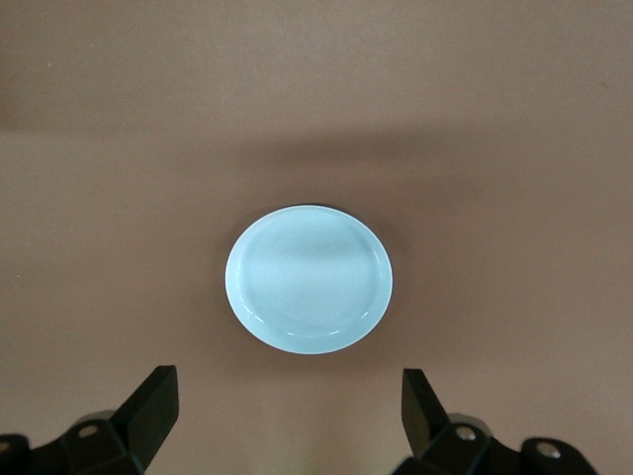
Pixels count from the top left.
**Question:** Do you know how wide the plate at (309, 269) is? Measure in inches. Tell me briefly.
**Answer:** About 7.4 inches.

